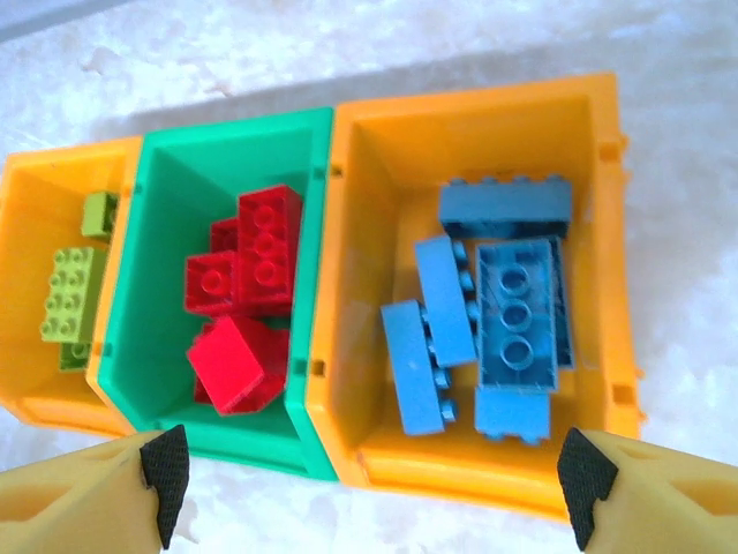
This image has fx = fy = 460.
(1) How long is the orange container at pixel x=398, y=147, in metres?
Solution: roughly 0.18 m
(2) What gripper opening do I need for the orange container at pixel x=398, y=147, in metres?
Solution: roughly 0.12 m
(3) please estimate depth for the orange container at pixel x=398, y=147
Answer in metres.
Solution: roughly 0.23 m
